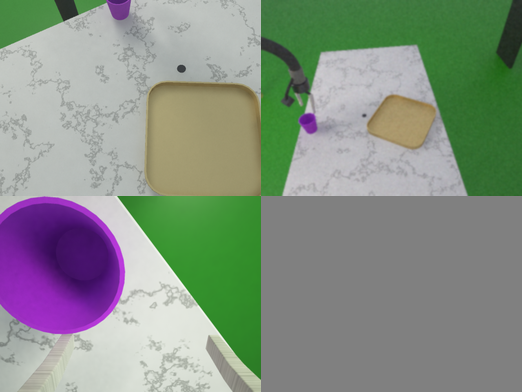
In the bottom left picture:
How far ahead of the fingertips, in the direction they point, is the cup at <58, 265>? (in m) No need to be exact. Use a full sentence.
The remaining forward travel before the fingers are even with the cup at <58, 265> is 0.07 meters.
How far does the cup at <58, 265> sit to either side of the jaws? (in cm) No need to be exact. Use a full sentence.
I need to move sideways to line up with the cup at <58, 265>, and the move is 7 centimeters left.
